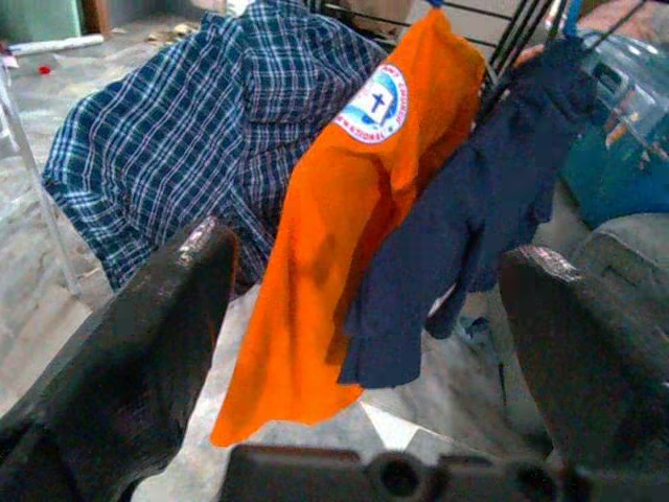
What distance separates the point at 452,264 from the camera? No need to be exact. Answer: Approx. 15 in
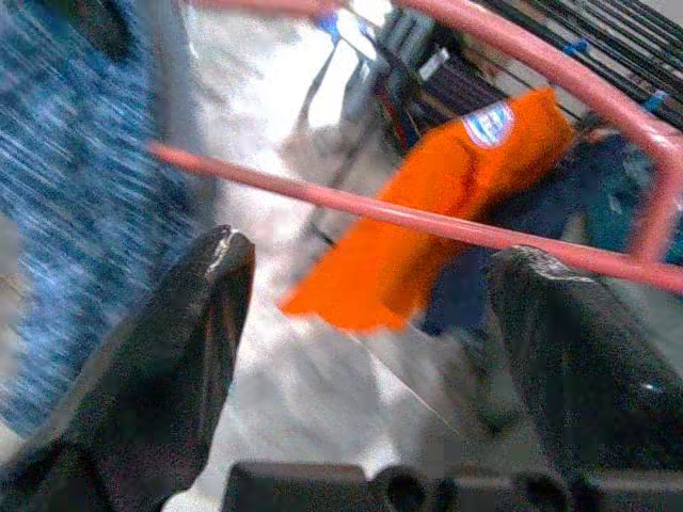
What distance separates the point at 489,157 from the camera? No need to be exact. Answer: Approx. 22 in
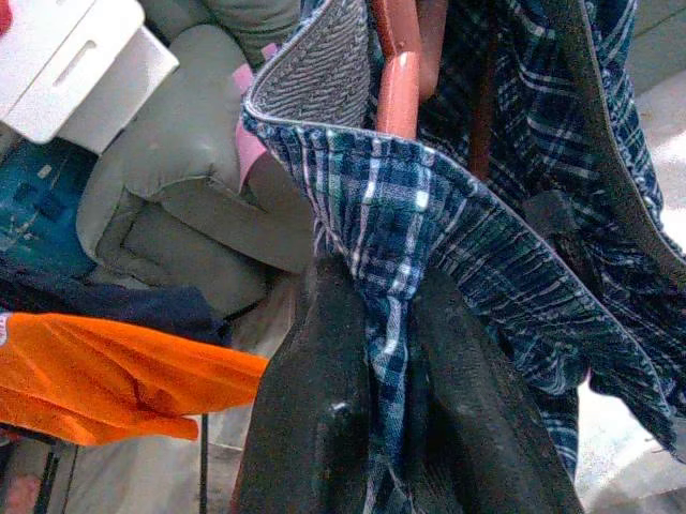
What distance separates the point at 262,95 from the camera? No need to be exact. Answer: Approx. 3 in
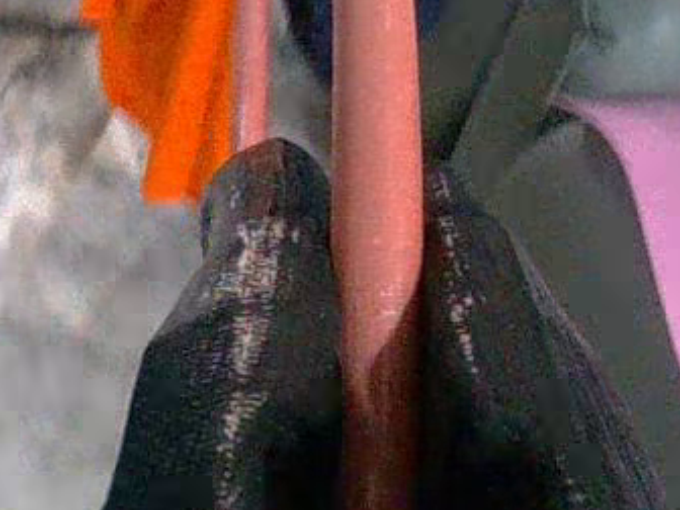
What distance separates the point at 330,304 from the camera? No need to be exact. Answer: Approx. 3 in
